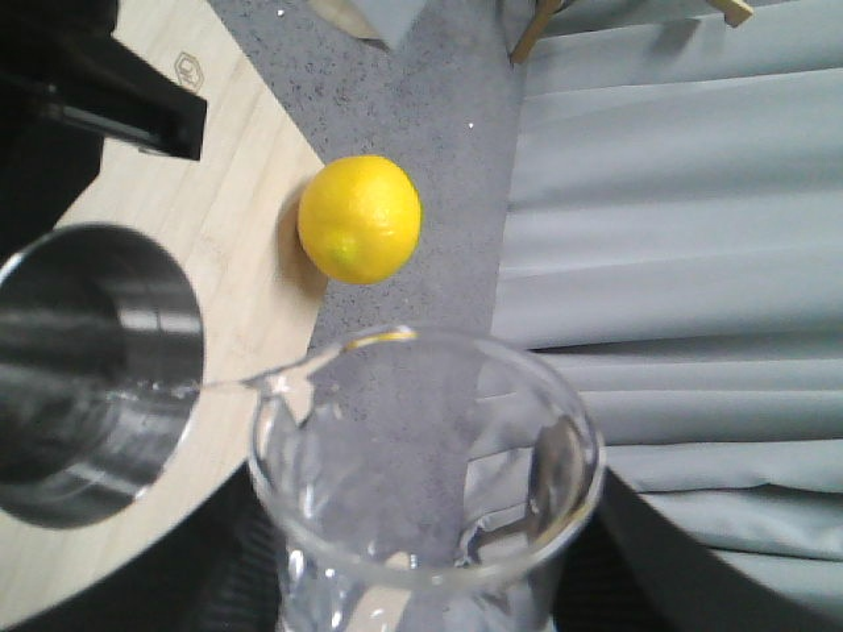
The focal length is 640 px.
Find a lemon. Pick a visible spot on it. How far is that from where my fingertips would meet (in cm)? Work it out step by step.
Where the fingertips would meet: pixel (429, 476), depth ≈ 11.7 cm
Lemon: pixel (361, 204), depth ≈ 31.8 cm
Ahead = object depth - fingertip depth = 31.8 - 11.7 = 20.1 cm
Right of the fingertips ≈ -3.2 cm
Down from the fingertips ≈ -8.0 cm
Total distance = √(ahead² + right² + down²) = √(20.1² + (-3.2)² + (-8.0)²) = 21.9 cm
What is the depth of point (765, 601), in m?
0.067
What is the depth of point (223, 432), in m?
0.301
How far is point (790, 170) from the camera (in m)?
0.679
